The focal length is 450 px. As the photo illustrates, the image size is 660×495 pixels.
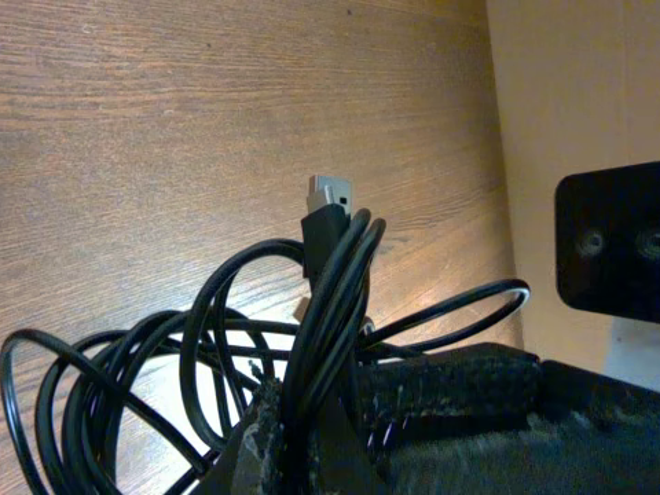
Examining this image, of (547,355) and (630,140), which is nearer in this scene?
(630,140)

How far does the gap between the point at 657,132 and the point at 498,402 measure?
74.6 centimetres

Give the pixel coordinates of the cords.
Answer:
(208,359)

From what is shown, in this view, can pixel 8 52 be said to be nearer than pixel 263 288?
Yes

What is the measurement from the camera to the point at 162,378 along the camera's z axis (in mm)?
303

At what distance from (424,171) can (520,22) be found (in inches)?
15.44

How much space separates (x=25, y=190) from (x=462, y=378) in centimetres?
24.8

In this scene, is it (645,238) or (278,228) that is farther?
(278,228)

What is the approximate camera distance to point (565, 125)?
0.77 m

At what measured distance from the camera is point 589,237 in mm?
141

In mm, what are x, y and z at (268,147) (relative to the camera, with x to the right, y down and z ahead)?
(-53, -86, 385)

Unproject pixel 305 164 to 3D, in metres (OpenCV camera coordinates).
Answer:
(-0.023, -0.078, 0.420)

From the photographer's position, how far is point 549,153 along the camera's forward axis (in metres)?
0.80

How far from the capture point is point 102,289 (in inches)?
10.75

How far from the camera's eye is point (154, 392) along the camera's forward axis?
0.30 m

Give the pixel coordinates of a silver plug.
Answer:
(329, 193)

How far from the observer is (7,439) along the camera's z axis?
0.759ft

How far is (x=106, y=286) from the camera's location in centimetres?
27.5

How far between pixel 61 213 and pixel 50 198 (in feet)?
0.03
